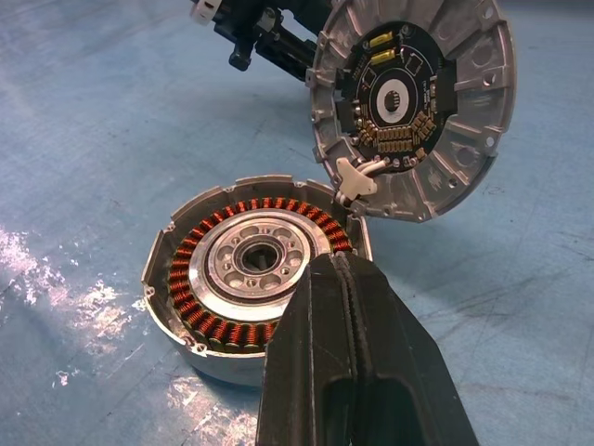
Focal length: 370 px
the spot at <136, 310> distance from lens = 18.1 centimeters
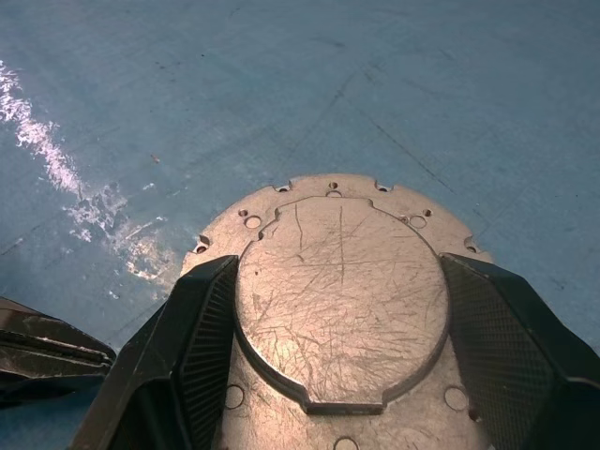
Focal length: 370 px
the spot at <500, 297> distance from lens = 7.3 centimeters
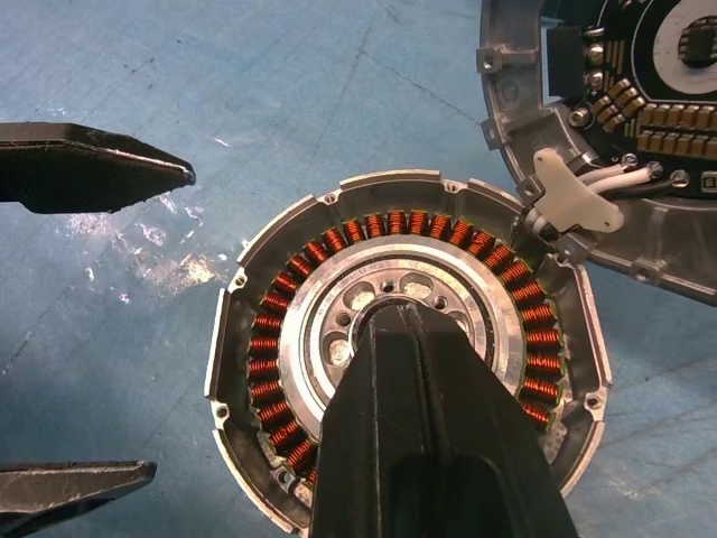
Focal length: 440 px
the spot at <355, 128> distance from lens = 18.7 centimeters
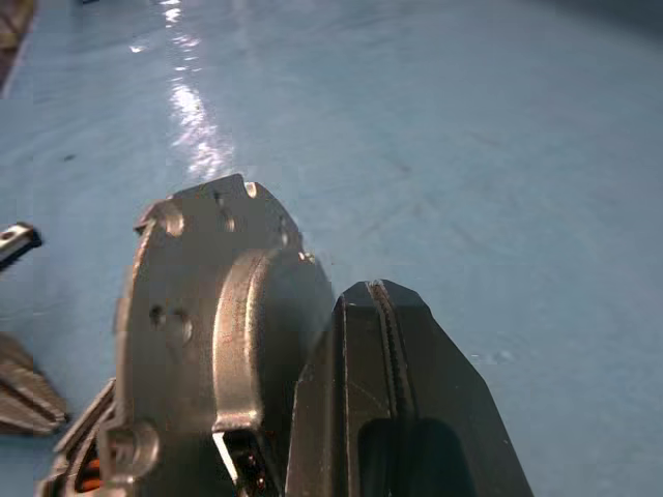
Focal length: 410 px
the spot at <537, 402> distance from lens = 17.0 centimeters
